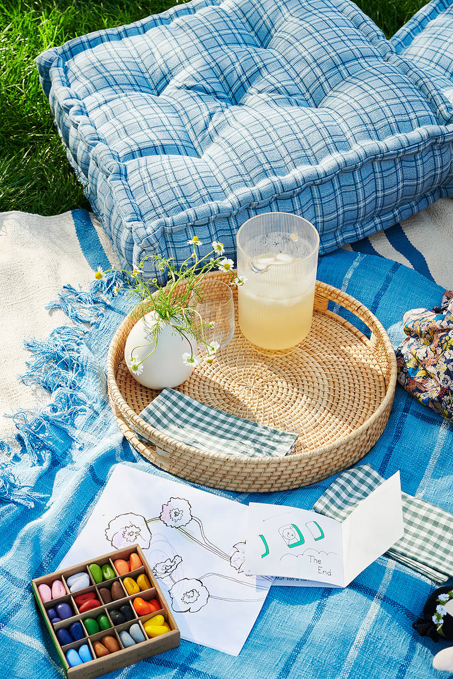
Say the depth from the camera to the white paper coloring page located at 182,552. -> That's 1.21 m.
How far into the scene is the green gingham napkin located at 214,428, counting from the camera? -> About 1.32 m.
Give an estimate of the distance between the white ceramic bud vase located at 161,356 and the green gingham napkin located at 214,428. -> I'd say 0.12 m.
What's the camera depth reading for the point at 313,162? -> Its depth is about 1.57 m.
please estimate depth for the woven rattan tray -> The depth is 1.38 m.
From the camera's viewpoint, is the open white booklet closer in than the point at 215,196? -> Yes
